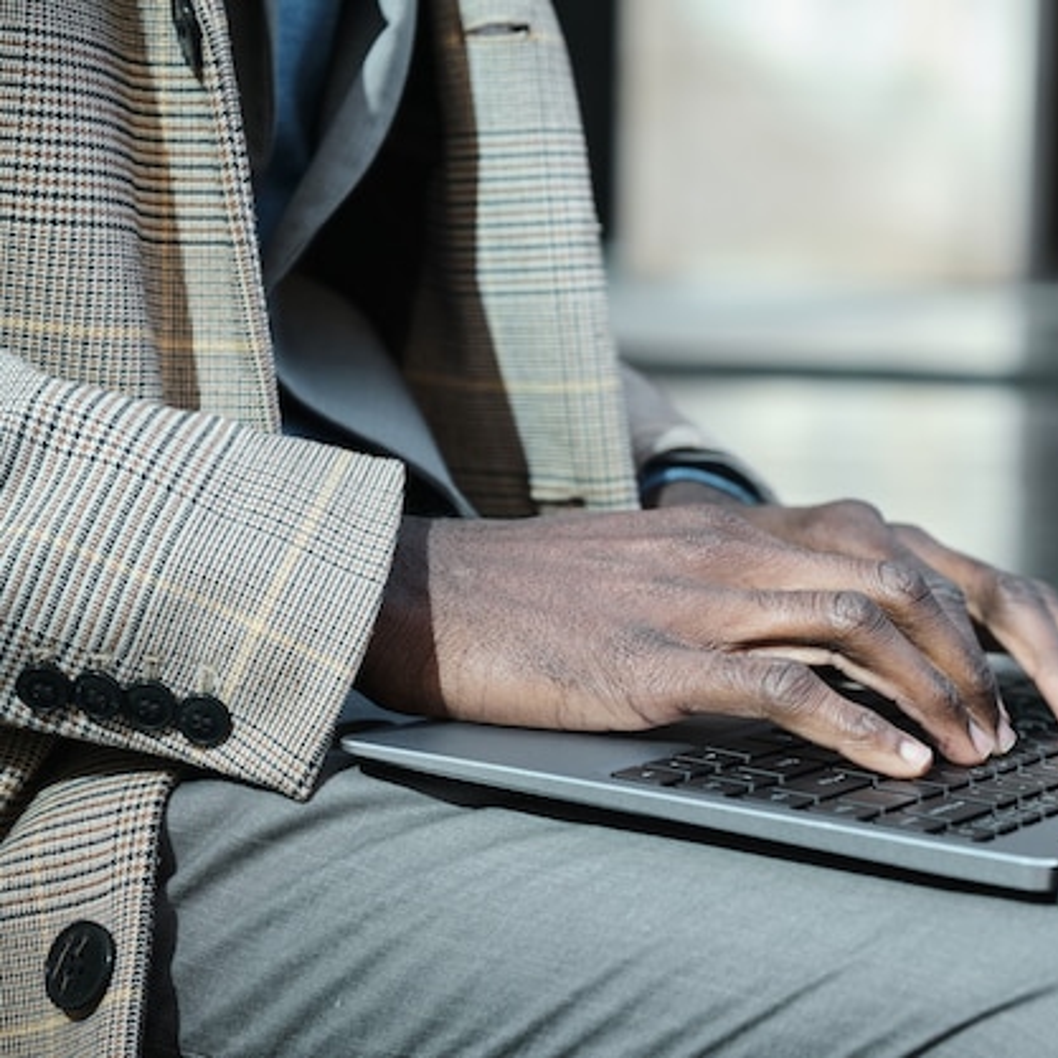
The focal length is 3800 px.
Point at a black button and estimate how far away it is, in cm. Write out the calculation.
Pixel: (79, 967)
Edge pixels: (67, 1013), (95, 922)
Size in pixels = sqrt((95 - 67)^2 + (1013 - 922)^2) = 95 px
Actual size ≈ 2.6 cm
Depth = focal length * actual size / size in pixels = 3800 * 2.6 / 95 = 104.0 cm
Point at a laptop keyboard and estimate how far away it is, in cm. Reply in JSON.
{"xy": [934, 792], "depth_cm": 101.6}
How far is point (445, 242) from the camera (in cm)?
129.5
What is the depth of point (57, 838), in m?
1.037
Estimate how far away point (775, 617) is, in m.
1.055
